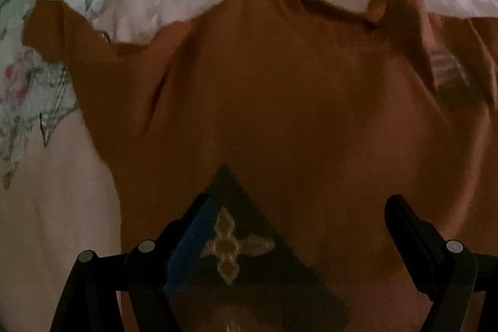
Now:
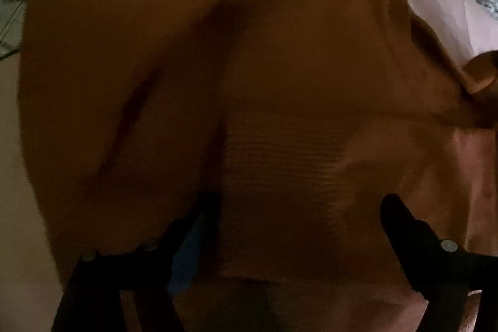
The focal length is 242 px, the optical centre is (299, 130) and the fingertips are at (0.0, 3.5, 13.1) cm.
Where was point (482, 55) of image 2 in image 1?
out of view
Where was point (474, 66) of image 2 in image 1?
[373, 3]
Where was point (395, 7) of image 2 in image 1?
out of view
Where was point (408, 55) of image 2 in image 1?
[307, 23]
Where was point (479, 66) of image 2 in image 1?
[376, 1]
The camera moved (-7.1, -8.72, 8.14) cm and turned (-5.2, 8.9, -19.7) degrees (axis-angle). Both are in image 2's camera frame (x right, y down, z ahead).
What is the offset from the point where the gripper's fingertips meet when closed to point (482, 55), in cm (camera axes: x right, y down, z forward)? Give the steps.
In image 1: out of view, so can't triangulate
Estimated depth: about 18.5 cm
Right of the camera: about 18.6 cm
Down from the camera: about -7.6 cm
From the fingertips = (right, down, depth) - fingertips = (18.6, -7.6, 18.5) - (0.0, 3.5, 13.1) = (18.6, -11.1, 5.4) cm
Between the fingers? no
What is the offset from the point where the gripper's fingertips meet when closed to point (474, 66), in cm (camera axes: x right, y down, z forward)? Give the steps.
In image 1: (373, 3)
Lens distortion: too large to triangulate
Estimated depth: about 18.6 cm
Right of the camera: about 17.2 cm
Down from the camera: about -6.3 cm
From the fingertips = (right, down, depth) - fingertips = (17.2, -6.3, 18.6) - (0.0, 3.5, 13.1) = (17.2, -9.8, 5.5) cm
Between the fingers? no
